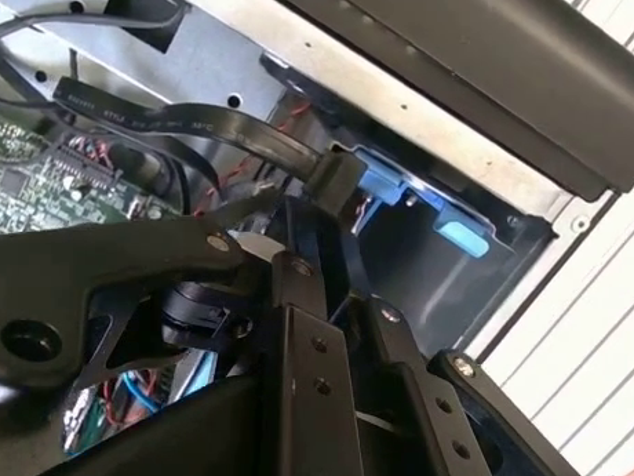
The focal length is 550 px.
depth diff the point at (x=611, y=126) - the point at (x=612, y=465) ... -27.7 centimeters
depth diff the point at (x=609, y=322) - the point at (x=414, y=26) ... 23.7 centimeters
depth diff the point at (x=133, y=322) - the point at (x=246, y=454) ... 2.7 centimeters
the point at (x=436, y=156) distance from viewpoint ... 14.5 centimeters
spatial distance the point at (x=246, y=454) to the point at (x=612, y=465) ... 44.6 centimeters
